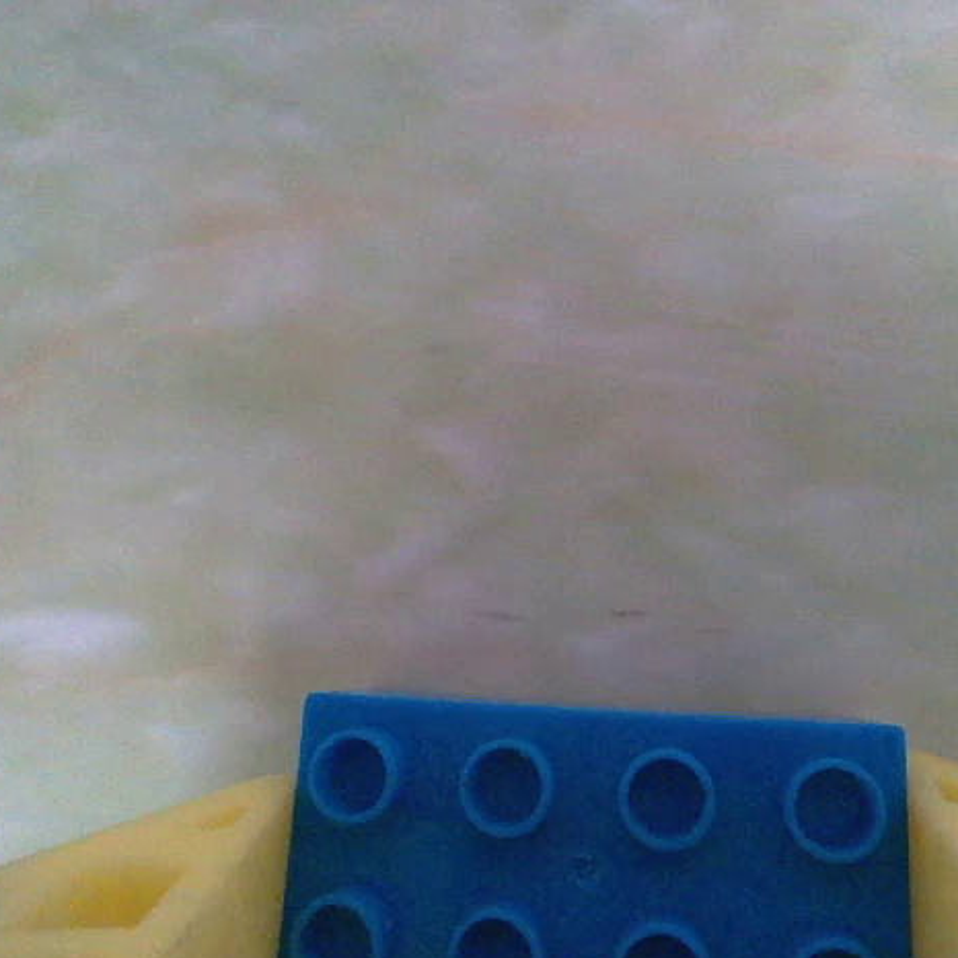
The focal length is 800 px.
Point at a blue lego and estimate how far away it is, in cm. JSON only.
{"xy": [484, 843], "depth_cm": 8.1}
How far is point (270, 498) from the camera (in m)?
0.114
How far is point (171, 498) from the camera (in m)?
0.116
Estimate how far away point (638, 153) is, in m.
0.122
